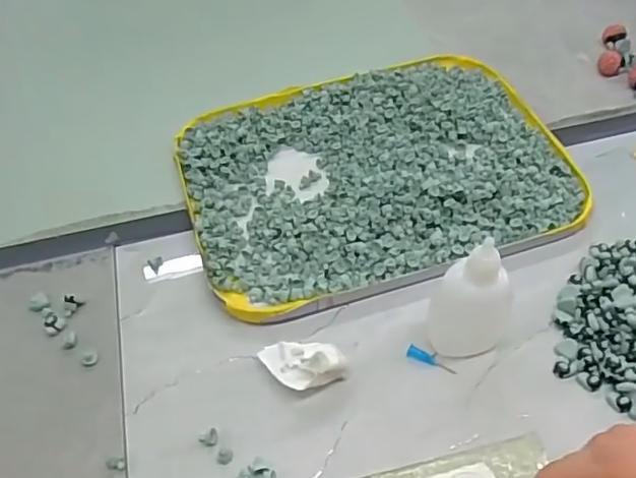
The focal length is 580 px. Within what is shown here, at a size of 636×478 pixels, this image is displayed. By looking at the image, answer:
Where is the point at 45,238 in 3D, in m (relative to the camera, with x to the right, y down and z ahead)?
(-0.195, 0.000, 0.414)

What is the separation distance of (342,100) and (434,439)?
27.6 cm

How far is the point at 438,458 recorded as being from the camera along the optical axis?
12.07 inches

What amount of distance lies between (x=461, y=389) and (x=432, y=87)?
0.251 metres

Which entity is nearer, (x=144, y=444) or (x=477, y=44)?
(x=144, y=444)

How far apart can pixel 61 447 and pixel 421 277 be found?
0.756ft

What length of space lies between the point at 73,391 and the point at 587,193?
360mm

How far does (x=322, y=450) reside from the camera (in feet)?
1.028

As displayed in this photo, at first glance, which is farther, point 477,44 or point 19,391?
point 477,44

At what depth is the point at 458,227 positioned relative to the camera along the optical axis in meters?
0.391

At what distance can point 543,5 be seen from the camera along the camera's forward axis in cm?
58.0

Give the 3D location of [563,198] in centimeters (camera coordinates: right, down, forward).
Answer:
(16.9, -2.8, 39.8)

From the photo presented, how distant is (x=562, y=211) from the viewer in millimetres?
393

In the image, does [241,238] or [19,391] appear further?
[241,238]

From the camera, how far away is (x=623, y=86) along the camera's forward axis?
1.611ft

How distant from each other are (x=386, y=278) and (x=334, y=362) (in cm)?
7.2

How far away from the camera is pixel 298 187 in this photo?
430 millimetres

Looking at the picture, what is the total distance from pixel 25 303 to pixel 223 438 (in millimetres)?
164

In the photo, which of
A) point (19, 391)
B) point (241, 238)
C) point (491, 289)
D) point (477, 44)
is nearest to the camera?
point (491, 289)

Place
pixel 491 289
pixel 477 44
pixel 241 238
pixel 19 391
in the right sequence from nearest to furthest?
pixel 491 289 < pixel 19 391 < pixel 241 238 < pixel 477 44

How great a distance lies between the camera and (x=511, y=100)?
1.559 ft

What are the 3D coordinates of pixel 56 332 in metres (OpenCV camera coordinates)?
(-0.164, 0.058, 0.362)

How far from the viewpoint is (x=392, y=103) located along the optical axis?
46.3 cm
